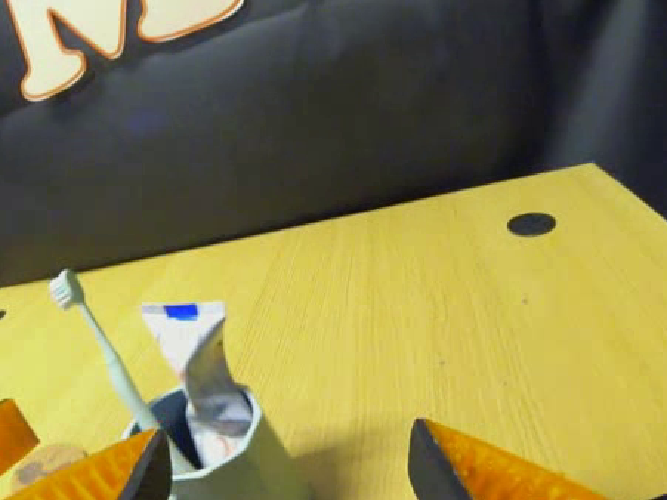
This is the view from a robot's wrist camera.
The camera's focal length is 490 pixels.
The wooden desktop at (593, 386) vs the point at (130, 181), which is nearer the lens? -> The wooden desktop at (593, 386).
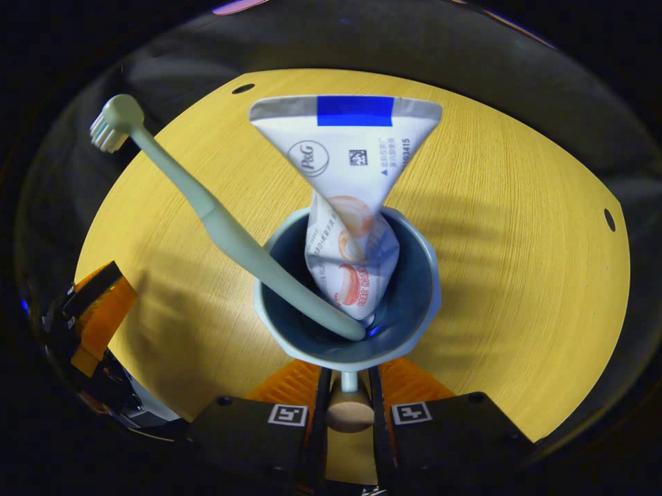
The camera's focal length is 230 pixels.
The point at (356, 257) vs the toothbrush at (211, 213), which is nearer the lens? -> The toothbrush at (211, 213).
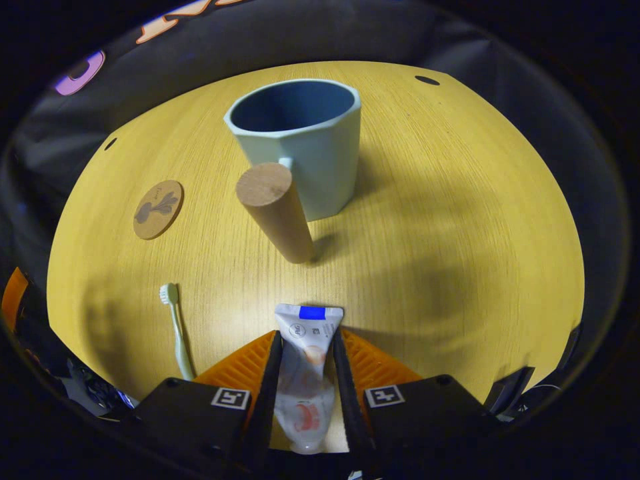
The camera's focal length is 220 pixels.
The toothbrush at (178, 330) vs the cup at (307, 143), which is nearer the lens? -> The cup.
